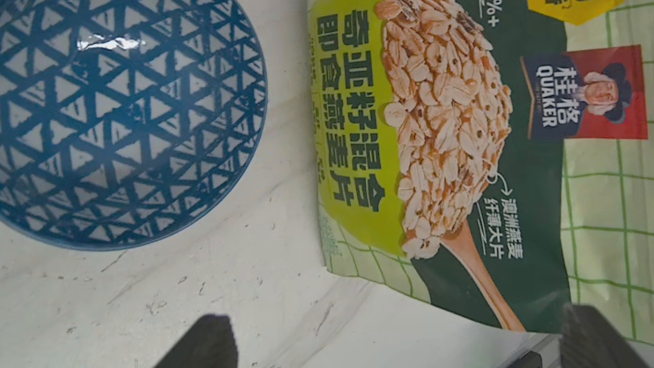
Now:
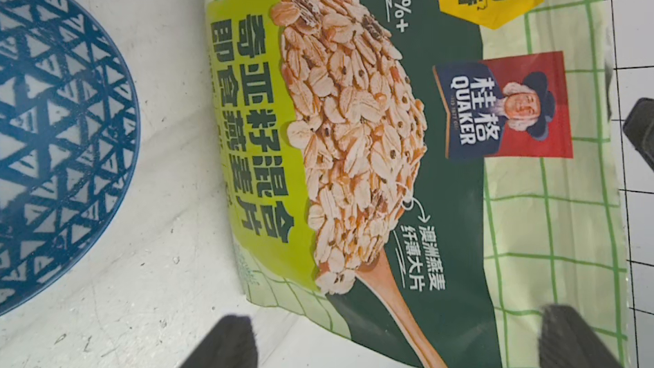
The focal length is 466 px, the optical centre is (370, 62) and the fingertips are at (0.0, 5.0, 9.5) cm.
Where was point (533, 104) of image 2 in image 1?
[612, 91]
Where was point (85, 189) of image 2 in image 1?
[220, 147]
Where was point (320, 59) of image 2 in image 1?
[418, 48]
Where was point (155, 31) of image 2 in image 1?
[265, 24]
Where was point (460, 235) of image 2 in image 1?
[539, 208]
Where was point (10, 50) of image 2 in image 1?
[166, 29]
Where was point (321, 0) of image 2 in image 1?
out of view
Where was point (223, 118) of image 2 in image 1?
[323, 101]
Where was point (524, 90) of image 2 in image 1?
[603, 79]
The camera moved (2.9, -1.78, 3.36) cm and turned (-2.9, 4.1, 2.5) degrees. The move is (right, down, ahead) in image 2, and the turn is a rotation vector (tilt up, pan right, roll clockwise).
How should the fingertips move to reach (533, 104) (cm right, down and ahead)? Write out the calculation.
In image 1: (612, 91)
Lens distortion: small
Corrected for the turn = (612, 91) rotated by (2.9, -4.1, -2.5) degrees = (571, 57)
Parallax in y = 57 - 104 = -47 px
Pixels from centre = 57 - 62 = -5 px
Depth = (focal length · move down - pixels from centre · move ahead) / parallax = (466 · (-1.78) - (-5) · 3.36) / (-47) = (-829.48 - (-16.8)) / (-47) = -812.68 / (-47) = 17.3 cm
Right of the camera = (x - centre x) · depth / focal length = (533 - 370) · 17.3 / 466 = 6.1 cm
Down from the camera = (y - centre y) · depth / focal length = (104 - 62) · 17.3 / 466 = 1.6 cm
Offset = (right, down, depth) - fingertips = (6.1, 1.6, 17.3) - (0.0, 5.0, 9.5) = (6.1, -3.4, 7.8) cm
Is that point where the fingertips would close? no
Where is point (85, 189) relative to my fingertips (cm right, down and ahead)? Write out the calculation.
In image 1: (220, 147)
Lens distortion: small
Corrected for the turn = (220, 147) rotated by (2.9, -4.1, -2.5) degrees = (187, 132)
Parallax in x = 187 - 85 = 102 px
Pixels from centre = 187 - 370 = -183 px
Depth = (focal length · move right - pixels from centre · move ahead) / parallax = (466 · 2.9 - (-183) · 3.36) / 102 = (1351.4 - (-614.88)) / 102 = 1966.28 / 102 = 19.3 cm
Right of the camera ≈ -11.9 cm
Down from the camera ≈ 4.9 cm
Offset = (right, down, depth) - fingertips = (-11.9, 4.9, 19.3) - (0.0, 5.0, 9.5) = (-11.9, -0.1, 9.8) cm
Is that point where the fingertips would close? no
